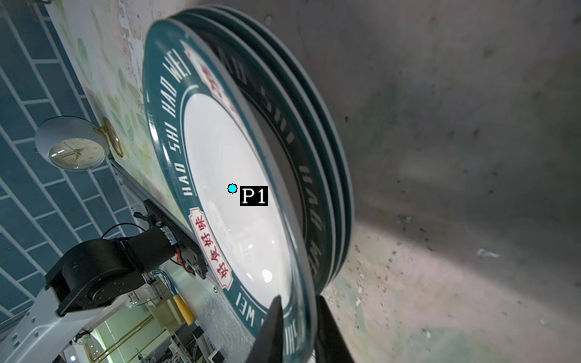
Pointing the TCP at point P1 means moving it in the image up.
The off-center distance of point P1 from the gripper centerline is 1.8 inches left.
